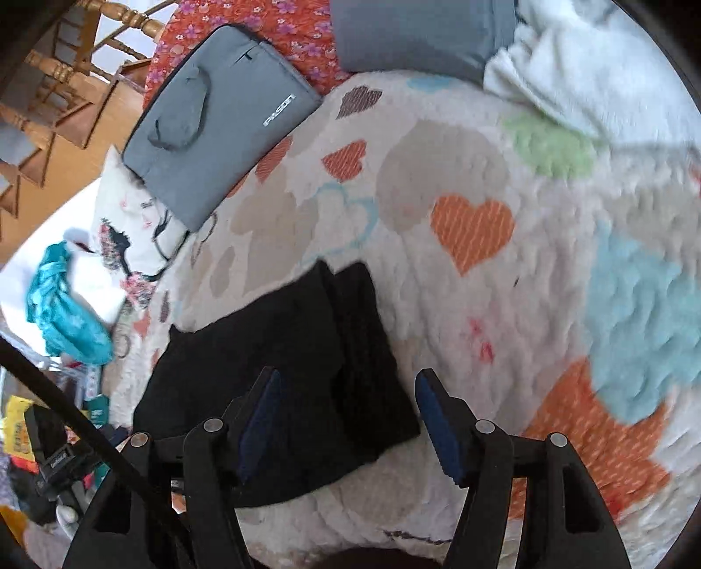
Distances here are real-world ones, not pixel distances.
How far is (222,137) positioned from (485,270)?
1.552 ft

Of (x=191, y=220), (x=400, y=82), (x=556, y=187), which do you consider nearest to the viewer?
(x=556, y=187)

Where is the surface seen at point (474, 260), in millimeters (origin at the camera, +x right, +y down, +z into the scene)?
(72, -23, 139)

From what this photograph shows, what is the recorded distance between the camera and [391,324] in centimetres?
16.0

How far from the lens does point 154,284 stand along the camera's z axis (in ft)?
1.87

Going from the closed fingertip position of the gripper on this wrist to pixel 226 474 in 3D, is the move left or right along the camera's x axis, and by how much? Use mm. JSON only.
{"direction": "left", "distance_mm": 35}

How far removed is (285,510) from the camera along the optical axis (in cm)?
15.2

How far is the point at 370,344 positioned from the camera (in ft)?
0.51

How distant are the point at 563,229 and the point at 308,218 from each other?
8.55 inches

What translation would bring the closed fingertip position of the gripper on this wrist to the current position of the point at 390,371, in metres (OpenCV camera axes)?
(0.023, 0.003, 0.016)

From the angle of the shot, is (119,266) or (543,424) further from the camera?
(119,266)

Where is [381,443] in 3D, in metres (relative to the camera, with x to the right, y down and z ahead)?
(0.019, 0.077, 0.132)

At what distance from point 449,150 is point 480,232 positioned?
3.42 inches

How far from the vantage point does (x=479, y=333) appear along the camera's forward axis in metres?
0.12

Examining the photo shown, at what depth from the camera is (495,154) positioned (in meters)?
0.15

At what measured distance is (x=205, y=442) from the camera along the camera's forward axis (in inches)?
2.46

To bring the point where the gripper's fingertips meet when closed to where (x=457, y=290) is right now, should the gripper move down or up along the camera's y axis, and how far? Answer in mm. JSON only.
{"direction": "up", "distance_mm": 42}

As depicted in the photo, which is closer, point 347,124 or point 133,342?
point 347,124

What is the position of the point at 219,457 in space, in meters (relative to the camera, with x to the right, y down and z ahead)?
(-0.036, 0.045, 0.062)

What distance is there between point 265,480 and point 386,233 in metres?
0.20

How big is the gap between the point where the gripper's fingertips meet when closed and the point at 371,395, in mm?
24

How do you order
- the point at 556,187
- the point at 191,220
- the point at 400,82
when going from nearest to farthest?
the point at 556,187, the point at 400,82, the point at 191,220

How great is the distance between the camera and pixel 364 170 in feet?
0.76

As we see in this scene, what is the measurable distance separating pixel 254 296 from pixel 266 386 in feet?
0.59

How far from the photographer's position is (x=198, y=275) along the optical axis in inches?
15.51

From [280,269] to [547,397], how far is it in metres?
0.23

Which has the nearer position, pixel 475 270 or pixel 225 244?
pixel 475 270
